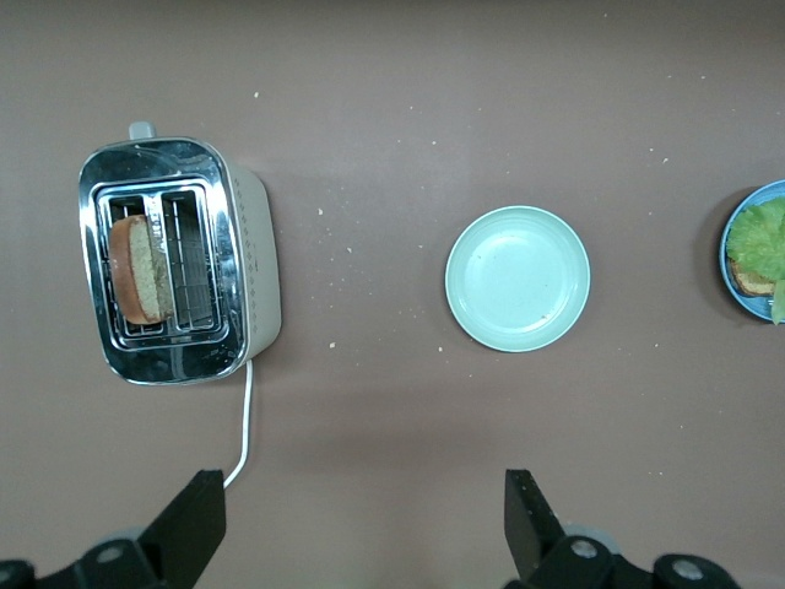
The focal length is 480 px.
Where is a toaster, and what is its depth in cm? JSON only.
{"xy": [252, 269], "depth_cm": 51.1}
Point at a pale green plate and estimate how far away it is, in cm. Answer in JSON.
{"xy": [518, 279], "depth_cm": 65.7}
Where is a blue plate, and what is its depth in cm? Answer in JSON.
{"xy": [726, 252], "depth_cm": 65.2}
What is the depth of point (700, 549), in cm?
70.3
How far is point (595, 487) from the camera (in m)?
0.691
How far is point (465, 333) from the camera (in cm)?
66.7
